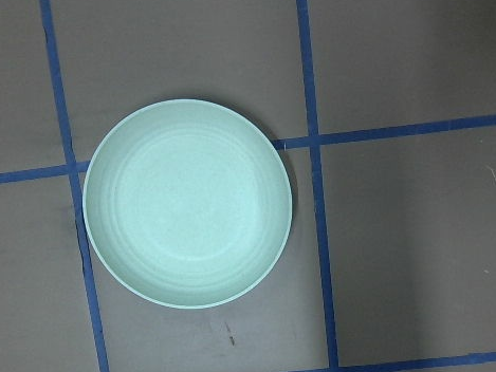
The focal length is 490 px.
- the pale green plate width estimate: 0.199 meters
